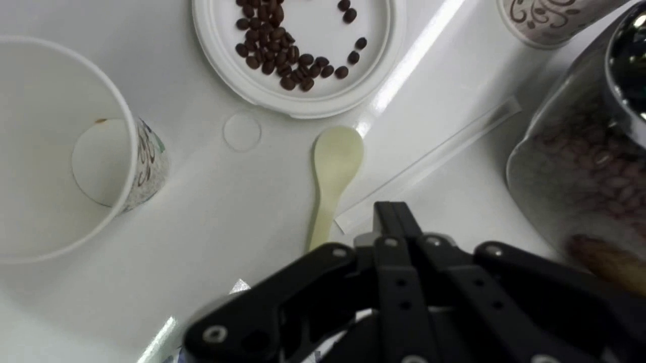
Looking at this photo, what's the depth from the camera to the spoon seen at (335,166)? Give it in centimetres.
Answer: I'd say 27.5cm.
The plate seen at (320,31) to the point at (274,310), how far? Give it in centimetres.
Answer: About 23.2cm.
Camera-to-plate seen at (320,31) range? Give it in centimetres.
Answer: Close to 27.4cm.
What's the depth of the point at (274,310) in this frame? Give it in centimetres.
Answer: Estimated at 9.4cm.
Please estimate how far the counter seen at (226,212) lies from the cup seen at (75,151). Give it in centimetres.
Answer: Roughly 10.4cm in a straight line.
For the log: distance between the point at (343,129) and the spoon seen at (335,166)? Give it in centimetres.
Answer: It's about 2.8cm.
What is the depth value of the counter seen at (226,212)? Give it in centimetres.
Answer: It's 26.8cm away.
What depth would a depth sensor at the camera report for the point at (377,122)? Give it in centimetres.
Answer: I'd say 28.2cm.
